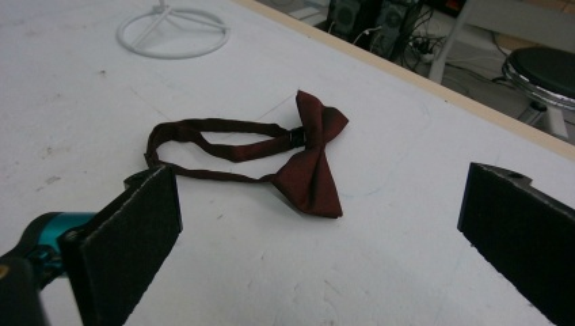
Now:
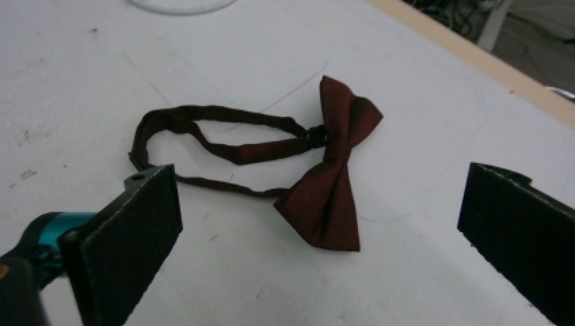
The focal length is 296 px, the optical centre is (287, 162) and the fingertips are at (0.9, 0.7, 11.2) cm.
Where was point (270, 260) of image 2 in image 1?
[269, 230]
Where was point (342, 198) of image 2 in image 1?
[323, 175]
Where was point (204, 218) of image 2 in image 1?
[210, 203]
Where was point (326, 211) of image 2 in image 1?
[312, 185]
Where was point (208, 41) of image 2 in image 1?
[200, 76]
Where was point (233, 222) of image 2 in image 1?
[235, 204]
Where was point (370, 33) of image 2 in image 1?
[331, 65]
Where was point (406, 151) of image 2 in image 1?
[370, 145]
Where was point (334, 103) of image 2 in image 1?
[309, 109]
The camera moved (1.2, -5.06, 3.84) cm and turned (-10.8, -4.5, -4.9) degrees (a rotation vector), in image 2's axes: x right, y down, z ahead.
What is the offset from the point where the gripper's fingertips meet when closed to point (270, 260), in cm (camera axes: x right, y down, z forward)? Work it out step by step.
Same point in image 1: (269, 230)
Lens distortion: small
Corrected for the turn = (269, 230) rotated by (10.8, 4.5, 4.9) degrees = (289, 172)
Disparity in y = 172 - 260 = -88 px
Pixels from centre = 172 - 162 = 10 px
Depth = (focal length · move down - pixels from centre · move ahead) / disparity = (296 · (-5.06) - 10 · 3.84) / (-88) = (-1497.76 - 38.4) / (-88) = -1536.16 / (-88) = 17.5 cm
Right of the camera = (x - centre x) · depth / focal length = (270 - 287) · 17.5 / 296 = -1.0 cm
Down from the camera = (y - centre y) · depth / focal length = (260 - 162) · 17.5 / 296 = 5.8 cm
From the fingertips = (right, down, depth) - fingertips = (-1.0, 5.8, 17.5) - (0.9, 0.7, 11.2) = (-1.9, 5.1, 6.3) cm
If I closed now, would that point be between the fingertips? no
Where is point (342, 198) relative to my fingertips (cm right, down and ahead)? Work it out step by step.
Same point in image 1: (323, 175)
Lens distortion: small
Corrected for the turn = (323, 175) rotated by (10.8, 4.5, 4.9) degrees = (348, 123)
Disparity in y = 123 - 198 = -75 px
Pixels from centre = 123 - 162 = -39 px
Depth = (focal length · move down - pixels from centre · move ahead) / disparity = (296 · (-5.06) - (-39) · 3.84) / (-75) = (-1497.76 - (-149.76)) / (-75) = -1348 / (-75) = 18.0 cm
Right of the camera = (x - centre x) · depth / focal length = (342 - 287) · 18.0 / 296 = 3.3 cm
Down from the camera = (y - centre y) · depth / focal length = (198 - 162) · 18.0 / 296 = 2.2 cm
From the fingertips = (right, down, depth) - fingertips = (3.3, 2.2, 18.0) - (0.9, 0.7, 11.2) = (2.4, 1.5, 6.8) cm
If I closed now, would that point be between the fingertips? no
